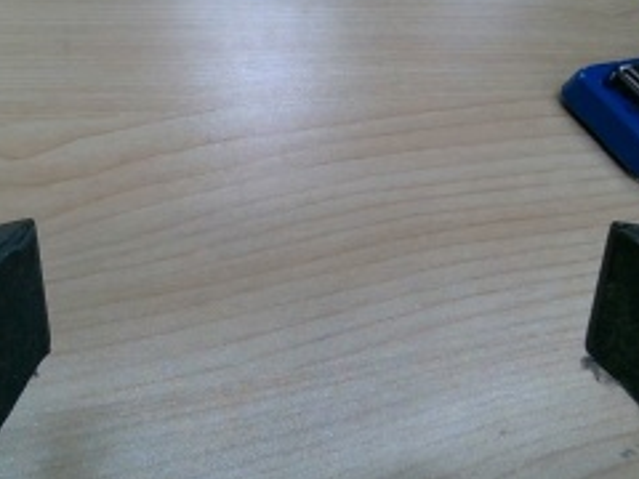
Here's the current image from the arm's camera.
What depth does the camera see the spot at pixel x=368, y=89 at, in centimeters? 19.1
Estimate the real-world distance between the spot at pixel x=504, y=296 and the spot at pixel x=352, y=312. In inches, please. 1.6
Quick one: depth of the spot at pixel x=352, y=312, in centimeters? 13.5
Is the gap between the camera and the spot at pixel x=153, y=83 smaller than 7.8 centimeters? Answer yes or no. no
